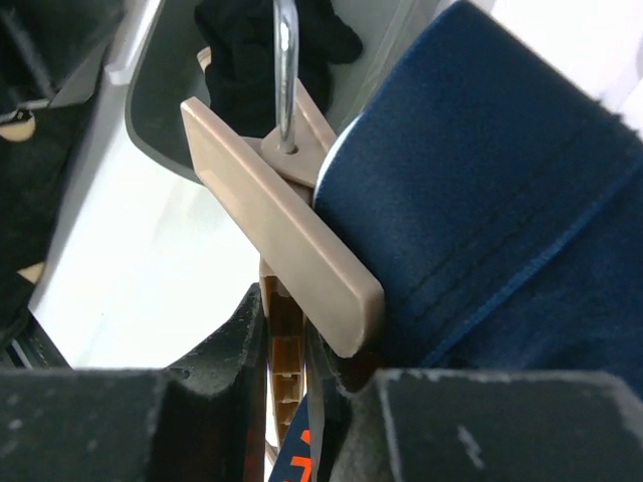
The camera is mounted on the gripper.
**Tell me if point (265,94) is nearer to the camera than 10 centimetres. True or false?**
false

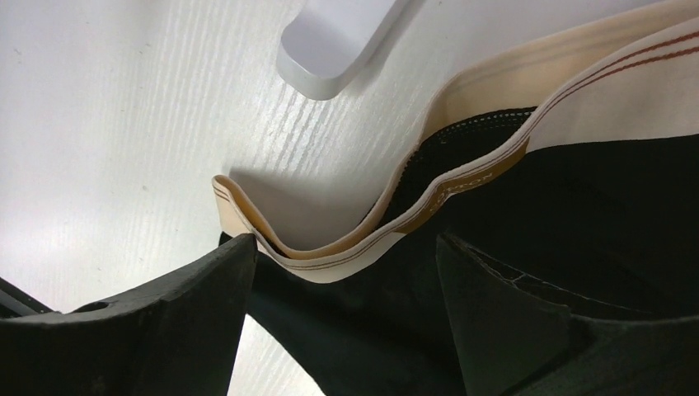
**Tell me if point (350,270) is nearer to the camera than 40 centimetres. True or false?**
true

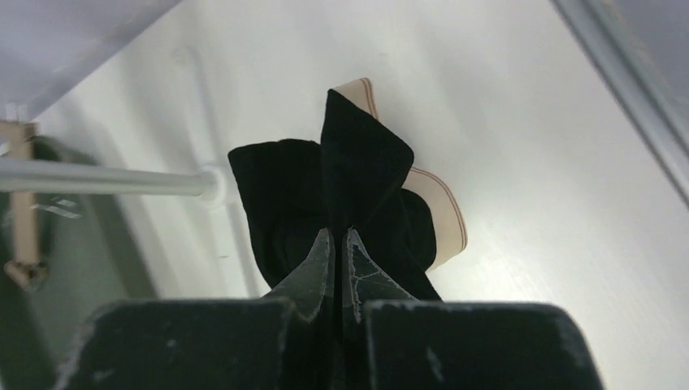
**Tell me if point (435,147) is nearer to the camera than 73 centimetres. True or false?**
true

